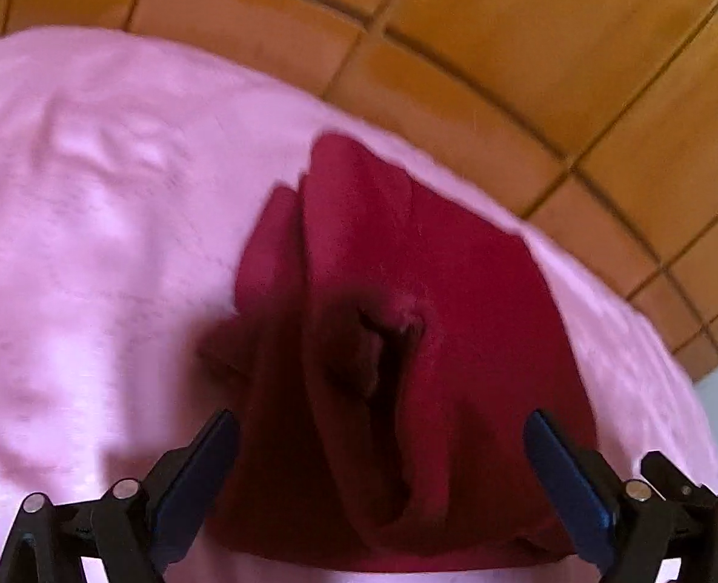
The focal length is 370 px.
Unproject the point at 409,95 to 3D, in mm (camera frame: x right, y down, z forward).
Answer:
(72, -293, 498)

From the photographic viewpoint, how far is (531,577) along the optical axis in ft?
0.510

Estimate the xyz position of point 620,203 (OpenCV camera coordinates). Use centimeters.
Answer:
(48.4, -17.1, 56.0)

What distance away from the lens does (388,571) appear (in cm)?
12.9

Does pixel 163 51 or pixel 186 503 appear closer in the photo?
pixel 186 503

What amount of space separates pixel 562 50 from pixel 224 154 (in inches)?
19.23

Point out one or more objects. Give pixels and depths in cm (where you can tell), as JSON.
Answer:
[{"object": "tiled floor", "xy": [592, 29], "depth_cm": 36.5}, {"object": "red garment", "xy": [398, 344]}, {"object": "pink bedspread", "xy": [47, 247]}]

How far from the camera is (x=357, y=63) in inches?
18.53

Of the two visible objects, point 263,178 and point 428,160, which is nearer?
point 263,178

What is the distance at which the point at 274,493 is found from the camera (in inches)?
4.99

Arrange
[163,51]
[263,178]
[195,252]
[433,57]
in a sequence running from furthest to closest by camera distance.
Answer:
1. [433,57]
2. [163,51]
3. [263,178]
4. [195,252]

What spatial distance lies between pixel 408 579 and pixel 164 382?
14.4 centimetres

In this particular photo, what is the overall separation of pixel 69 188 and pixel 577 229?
2.430 ft

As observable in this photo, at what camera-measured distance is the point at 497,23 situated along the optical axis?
0.398 m

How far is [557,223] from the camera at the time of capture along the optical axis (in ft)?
2.021

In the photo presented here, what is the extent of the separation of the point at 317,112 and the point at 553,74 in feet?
1.168

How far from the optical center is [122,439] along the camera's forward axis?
4.81 inches

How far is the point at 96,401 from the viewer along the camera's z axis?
0.125 m
